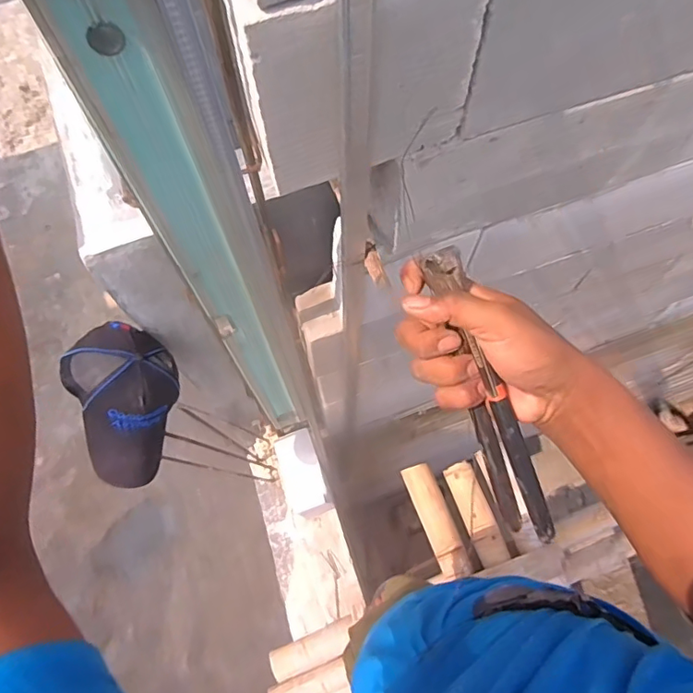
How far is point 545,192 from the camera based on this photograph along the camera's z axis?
0.764m

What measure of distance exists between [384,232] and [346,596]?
46.14 inches

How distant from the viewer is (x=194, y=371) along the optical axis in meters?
1.225

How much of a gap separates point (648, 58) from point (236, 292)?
20.38 inches

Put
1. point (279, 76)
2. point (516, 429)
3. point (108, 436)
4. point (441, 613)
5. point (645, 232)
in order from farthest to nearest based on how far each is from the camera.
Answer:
point (645, 232) > point (108, 436) > point (441, 613) > point (279, 76) > point (516, 429)

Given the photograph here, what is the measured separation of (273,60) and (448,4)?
0.154 metres

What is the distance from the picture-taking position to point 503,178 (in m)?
0.701

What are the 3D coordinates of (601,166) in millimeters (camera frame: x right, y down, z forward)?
(362, -256, 766)

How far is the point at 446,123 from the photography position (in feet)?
1.864

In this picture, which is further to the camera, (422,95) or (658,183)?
(658,183)

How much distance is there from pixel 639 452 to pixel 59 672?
14.39 inches

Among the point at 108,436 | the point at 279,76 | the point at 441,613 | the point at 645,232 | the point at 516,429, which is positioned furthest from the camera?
the point at 645,232

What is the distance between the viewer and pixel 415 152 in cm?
59.1

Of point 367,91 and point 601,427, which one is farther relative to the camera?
point 367,91

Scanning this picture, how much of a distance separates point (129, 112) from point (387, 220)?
454mm

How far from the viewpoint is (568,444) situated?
0.395 metres

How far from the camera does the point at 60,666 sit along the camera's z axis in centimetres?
21.6

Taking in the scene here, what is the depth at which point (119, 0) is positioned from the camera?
26.5 centimetres

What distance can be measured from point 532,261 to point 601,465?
679mm

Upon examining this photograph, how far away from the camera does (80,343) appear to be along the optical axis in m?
0.924

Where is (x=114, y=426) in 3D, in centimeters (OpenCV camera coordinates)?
(-39.4, 13.7, 90.9)

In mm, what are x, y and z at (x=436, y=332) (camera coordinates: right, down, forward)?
(65, -10, 389)

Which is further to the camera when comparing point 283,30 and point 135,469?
point 135,469
